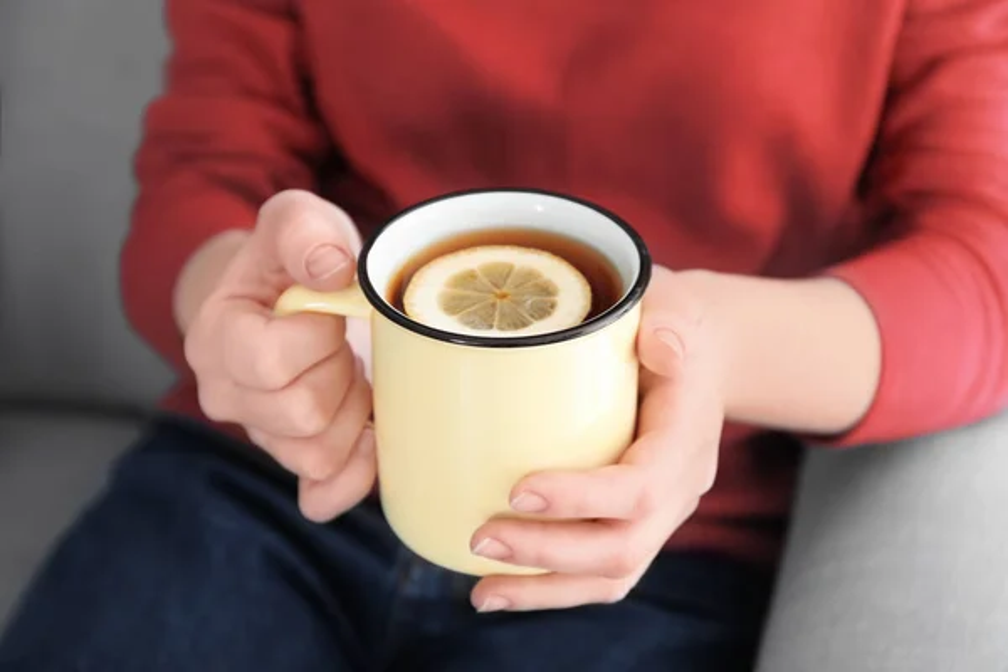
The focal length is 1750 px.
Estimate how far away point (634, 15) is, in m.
0.681
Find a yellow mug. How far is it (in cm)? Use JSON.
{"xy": [484, 378], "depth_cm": 49.6}
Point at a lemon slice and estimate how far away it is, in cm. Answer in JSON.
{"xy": [498, 293], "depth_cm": 52.0}
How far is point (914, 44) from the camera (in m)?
0.675
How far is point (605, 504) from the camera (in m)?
0.536
